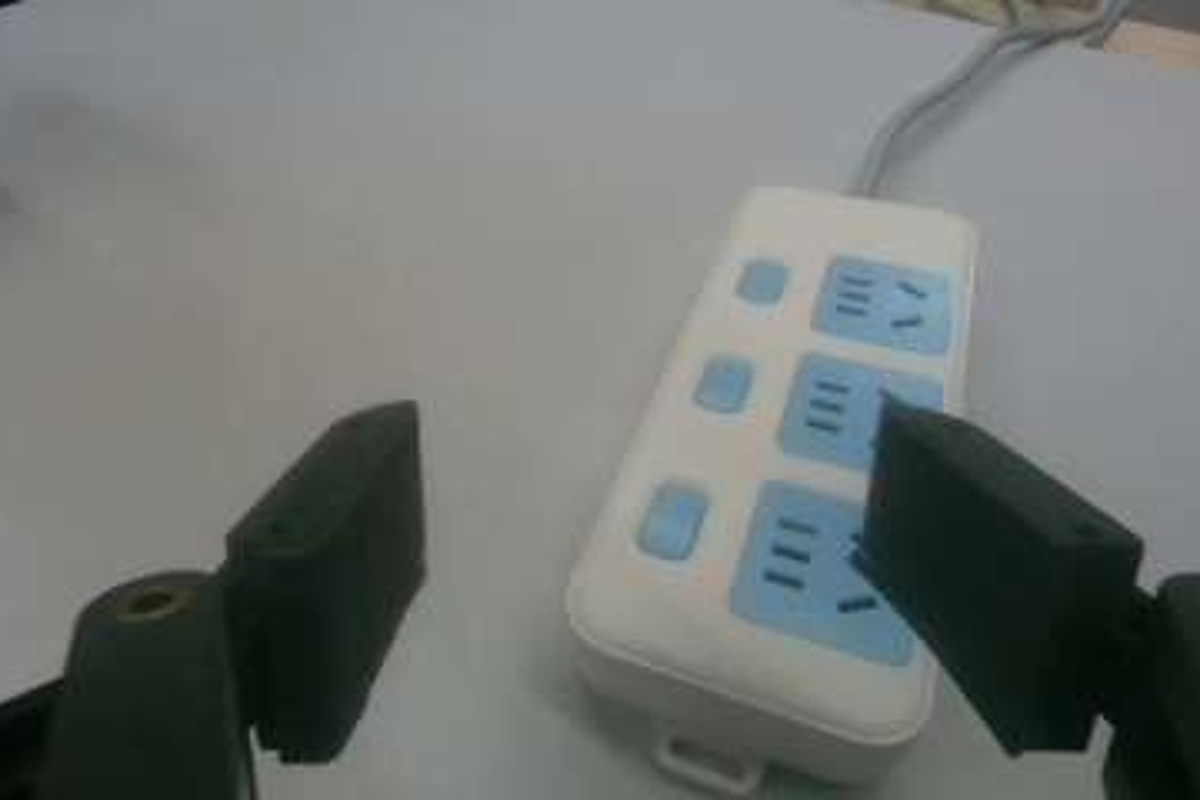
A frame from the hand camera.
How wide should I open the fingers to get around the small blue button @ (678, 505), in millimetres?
11 mm

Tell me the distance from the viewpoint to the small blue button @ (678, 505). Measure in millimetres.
159 mm

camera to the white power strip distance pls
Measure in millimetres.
138 mm

